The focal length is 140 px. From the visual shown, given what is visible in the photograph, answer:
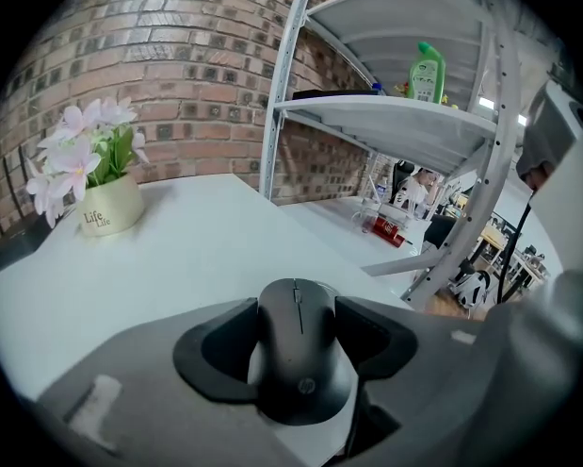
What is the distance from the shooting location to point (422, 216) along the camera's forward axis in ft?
2.64

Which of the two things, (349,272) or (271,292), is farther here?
(349,272)

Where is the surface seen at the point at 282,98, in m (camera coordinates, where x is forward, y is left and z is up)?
(0.365, 0.034, 0.450)

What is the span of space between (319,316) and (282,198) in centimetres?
65.4

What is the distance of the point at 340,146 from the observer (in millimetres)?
747

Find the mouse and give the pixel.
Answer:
[300,374]

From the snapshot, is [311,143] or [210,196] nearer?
[210,196]

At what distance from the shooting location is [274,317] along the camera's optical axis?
0.09 m

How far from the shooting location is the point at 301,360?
6.6 centimetres

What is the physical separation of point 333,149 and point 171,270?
34.64 inches

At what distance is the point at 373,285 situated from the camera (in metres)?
0.15

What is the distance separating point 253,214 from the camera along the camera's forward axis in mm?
250

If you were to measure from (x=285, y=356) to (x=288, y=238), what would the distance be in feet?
0.50

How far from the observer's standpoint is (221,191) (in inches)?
12.58

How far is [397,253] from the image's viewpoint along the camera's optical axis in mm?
479

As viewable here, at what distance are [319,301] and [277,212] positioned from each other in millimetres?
198

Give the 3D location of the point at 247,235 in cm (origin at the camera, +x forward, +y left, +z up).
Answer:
(19.7, 6.3, -0.3)

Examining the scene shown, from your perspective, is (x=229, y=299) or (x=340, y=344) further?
(x=229, y=299)
